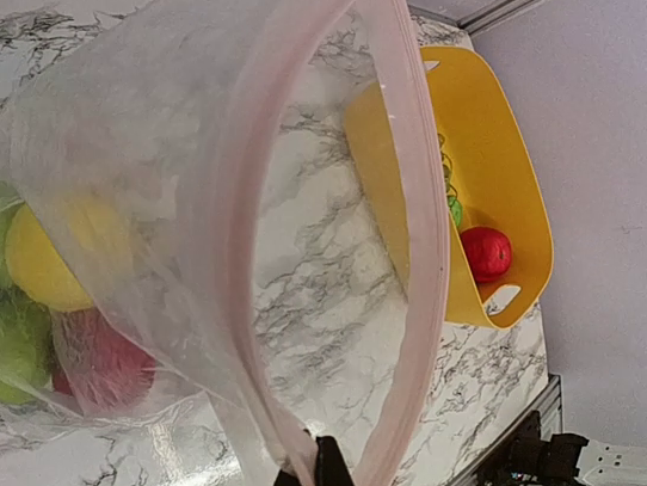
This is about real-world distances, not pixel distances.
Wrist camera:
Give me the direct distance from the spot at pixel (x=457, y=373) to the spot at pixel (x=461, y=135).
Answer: Best guess: 12.9 in.
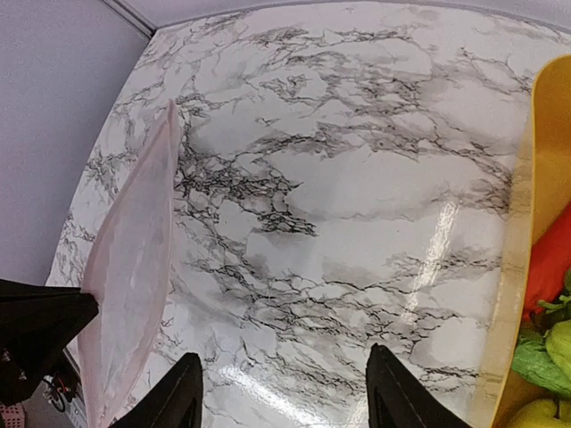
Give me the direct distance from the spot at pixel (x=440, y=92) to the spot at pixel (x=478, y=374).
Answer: Best guess: 10.5 in.
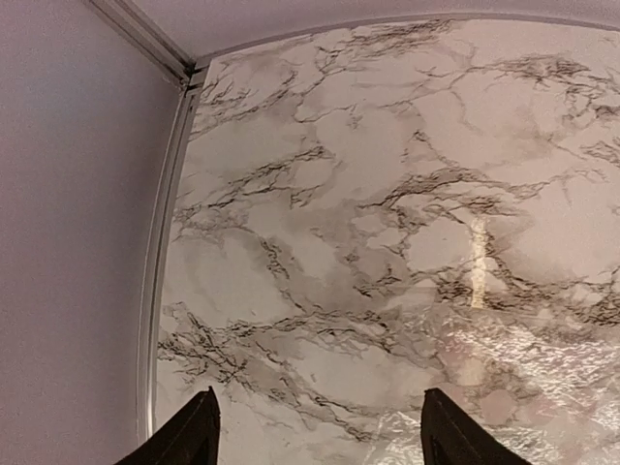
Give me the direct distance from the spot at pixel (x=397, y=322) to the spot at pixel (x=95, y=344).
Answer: Best guess: 12.2 in.
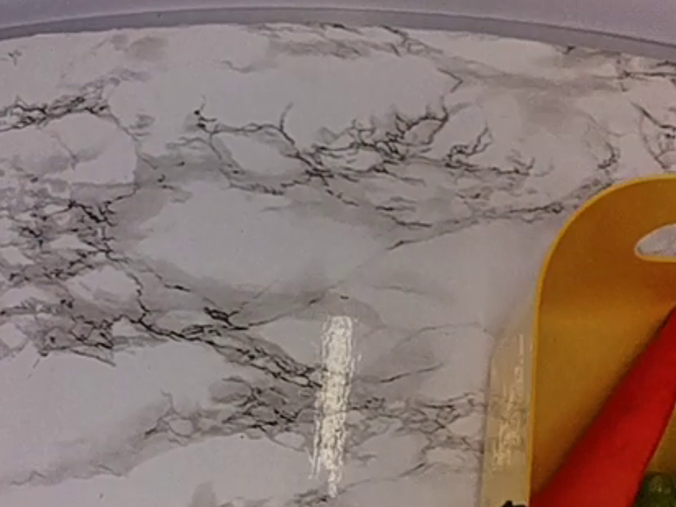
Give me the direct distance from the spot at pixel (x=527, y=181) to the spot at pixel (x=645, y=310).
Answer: Best guess: 3.8 in.
